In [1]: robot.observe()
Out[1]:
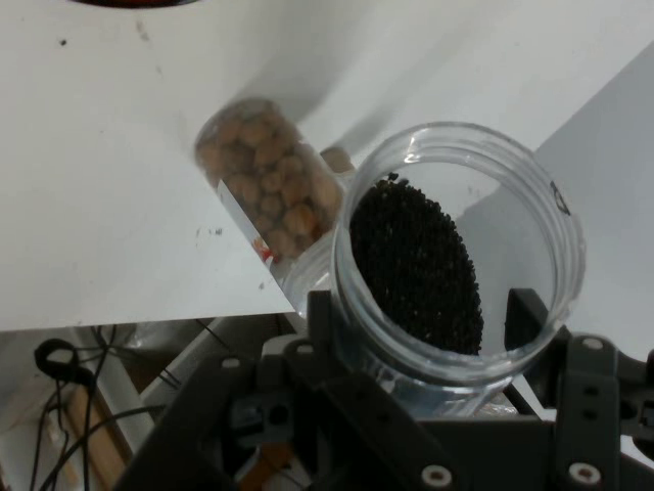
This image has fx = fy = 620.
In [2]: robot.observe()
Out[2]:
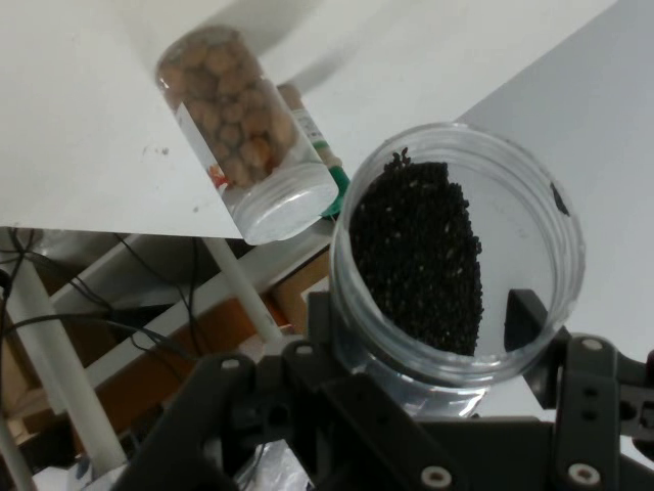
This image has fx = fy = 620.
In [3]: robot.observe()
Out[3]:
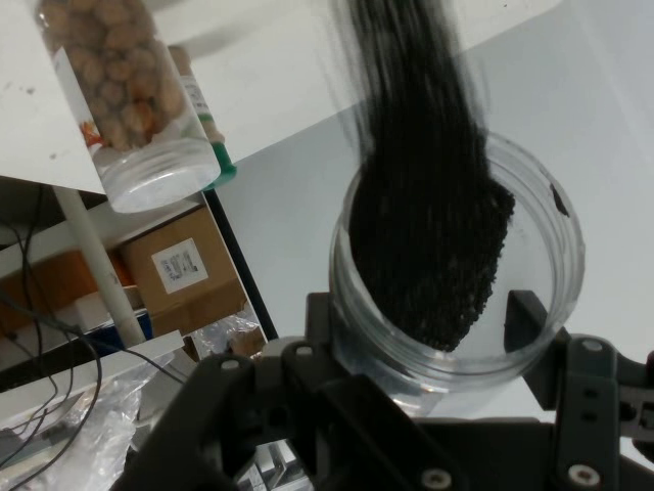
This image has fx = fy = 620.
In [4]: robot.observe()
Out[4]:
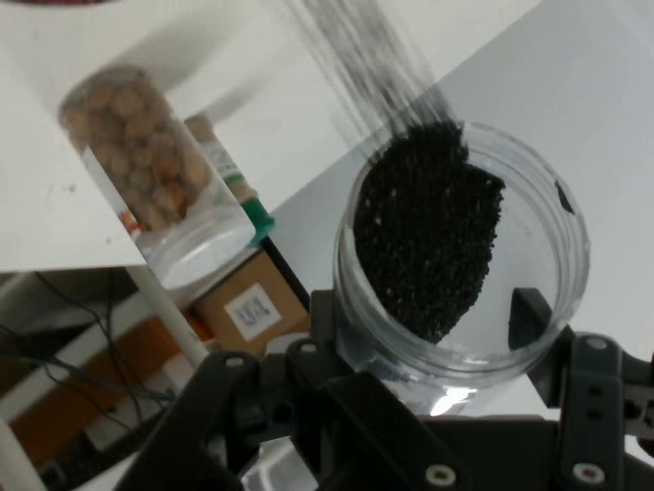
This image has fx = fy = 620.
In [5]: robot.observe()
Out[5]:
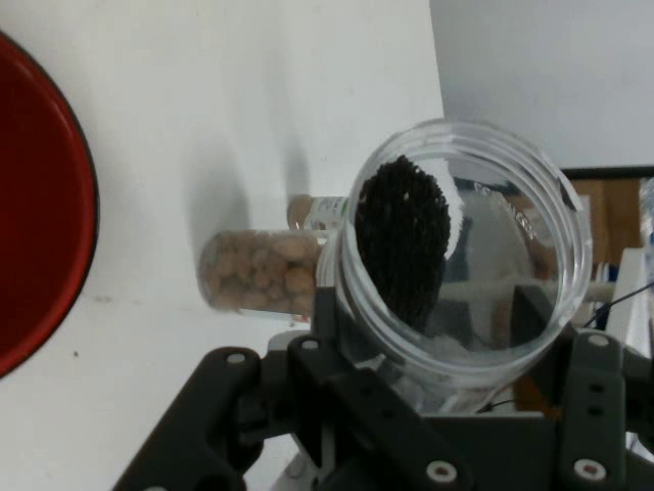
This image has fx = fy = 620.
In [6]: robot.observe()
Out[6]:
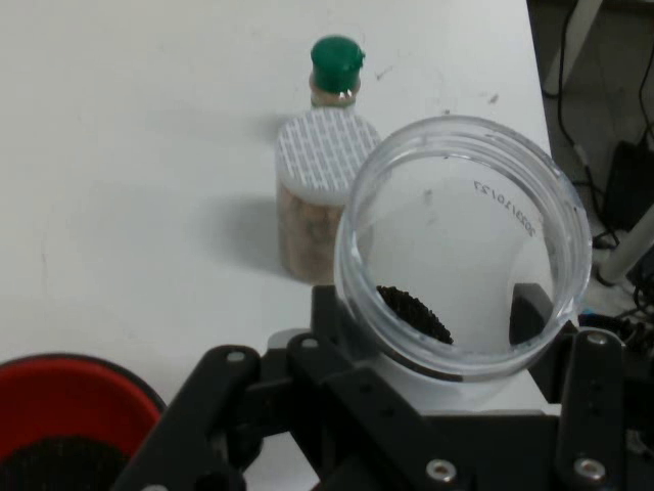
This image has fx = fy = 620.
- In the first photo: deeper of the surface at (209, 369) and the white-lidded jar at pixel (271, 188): the white-lidded jar at pixel (271, 188)
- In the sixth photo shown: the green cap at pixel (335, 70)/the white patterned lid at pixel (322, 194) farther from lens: the green cap
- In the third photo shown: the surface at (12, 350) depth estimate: 1342 millimetres
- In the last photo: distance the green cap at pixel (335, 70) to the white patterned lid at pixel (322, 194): 118 millimetres
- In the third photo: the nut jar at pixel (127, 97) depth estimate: 336 millimetres
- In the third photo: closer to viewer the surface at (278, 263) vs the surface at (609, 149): the surface at (609, 149)
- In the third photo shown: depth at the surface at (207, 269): 1348 millimetres
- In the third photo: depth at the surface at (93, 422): 1459 millimetres
